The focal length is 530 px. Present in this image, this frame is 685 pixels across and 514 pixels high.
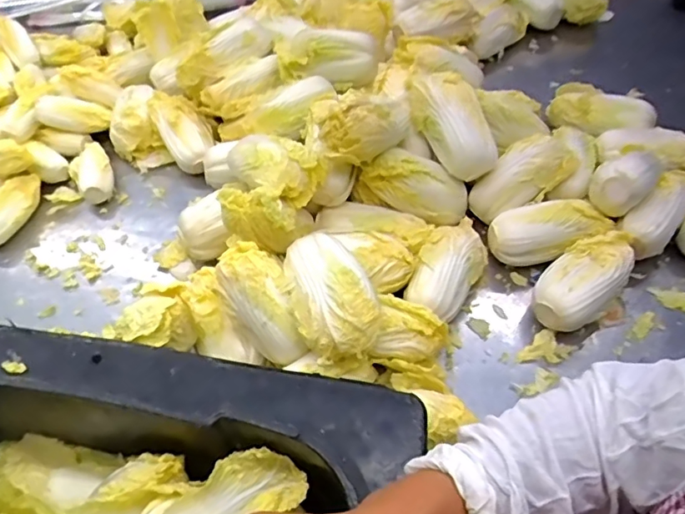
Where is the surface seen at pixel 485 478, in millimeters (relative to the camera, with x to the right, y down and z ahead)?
(81, 126, 303)

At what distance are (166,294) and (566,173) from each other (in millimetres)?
476

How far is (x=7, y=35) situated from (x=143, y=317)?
65.5 centimetres

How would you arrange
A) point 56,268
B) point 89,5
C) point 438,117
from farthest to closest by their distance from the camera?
point 89,5, point 56,268, point 438,117

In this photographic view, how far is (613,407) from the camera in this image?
33.1 cm

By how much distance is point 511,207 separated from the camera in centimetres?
67.8

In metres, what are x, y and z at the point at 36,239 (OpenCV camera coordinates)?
(-0.432, -0.024, 0.751)

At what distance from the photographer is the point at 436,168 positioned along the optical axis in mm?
663

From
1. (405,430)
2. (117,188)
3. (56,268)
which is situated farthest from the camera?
(117,188)

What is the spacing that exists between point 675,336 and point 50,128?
89.8 cm

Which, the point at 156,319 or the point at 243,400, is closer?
the point at 243,400

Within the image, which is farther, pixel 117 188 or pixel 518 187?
pixel 117 188

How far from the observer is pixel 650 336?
60.3 cm

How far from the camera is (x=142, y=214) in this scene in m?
0.77

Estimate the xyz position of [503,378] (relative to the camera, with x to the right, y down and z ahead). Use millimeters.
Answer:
(179, 135, 590)

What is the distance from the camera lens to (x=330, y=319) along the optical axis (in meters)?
0.51

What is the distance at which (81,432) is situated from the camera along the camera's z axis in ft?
1.64

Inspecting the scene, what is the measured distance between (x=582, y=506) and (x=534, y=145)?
0.44m

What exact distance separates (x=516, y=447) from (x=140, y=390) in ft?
0.95

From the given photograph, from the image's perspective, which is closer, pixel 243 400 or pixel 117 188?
pixel 243 400

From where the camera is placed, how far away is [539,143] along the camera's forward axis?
2.133ft

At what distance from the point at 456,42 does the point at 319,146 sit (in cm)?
33.5

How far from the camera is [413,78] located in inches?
26.80
